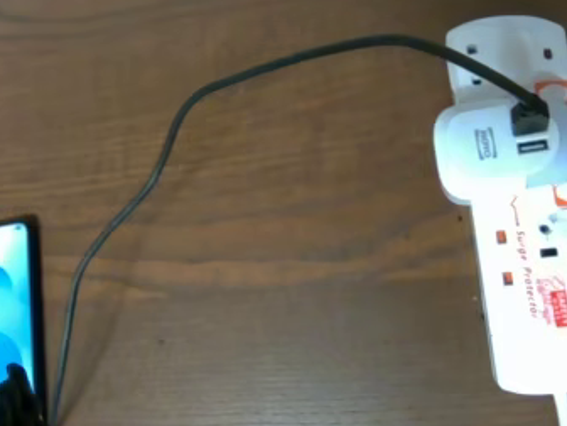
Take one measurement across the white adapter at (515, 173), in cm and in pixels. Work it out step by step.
Real span ≈ 20.5 cm
Edge pixels: (485, 20), (560, 392)
Span in pixels = √((560 - 485)² + (392 - 20)²) = 379 px
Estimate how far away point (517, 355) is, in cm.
28.4
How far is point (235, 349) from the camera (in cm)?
34.8
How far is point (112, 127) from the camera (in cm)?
39.4
